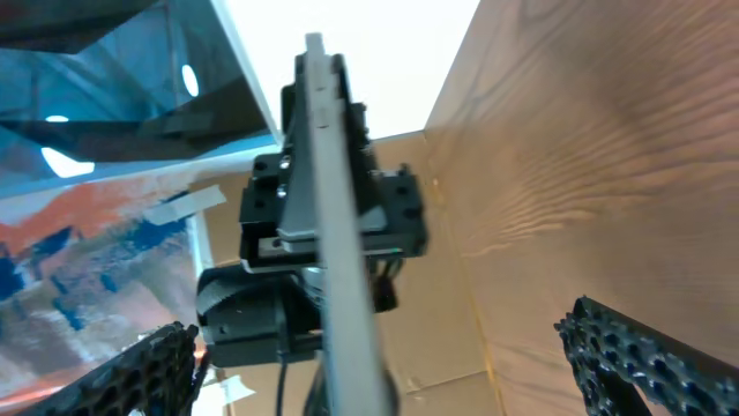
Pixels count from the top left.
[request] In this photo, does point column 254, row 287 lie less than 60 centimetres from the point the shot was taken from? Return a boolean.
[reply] True
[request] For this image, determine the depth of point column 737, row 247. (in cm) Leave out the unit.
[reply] 27.1
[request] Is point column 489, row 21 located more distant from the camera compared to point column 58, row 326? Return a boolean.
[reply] False
